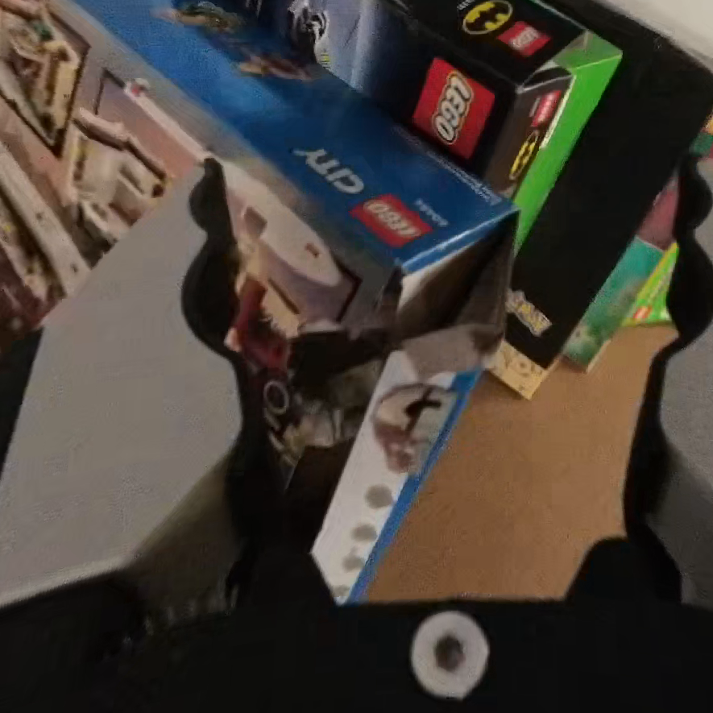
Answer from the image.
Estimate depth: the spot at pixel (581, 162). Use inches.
15.1 inches

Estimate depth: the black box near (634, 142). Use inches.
14.1 inches

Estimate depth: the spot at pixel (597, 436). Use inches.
19.2 inches

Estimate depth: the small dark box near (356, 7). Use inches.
9.3 inches

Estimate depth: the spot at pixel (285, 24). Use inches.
10.4 inches

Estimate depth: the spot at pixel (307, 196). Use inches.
7.5 inches

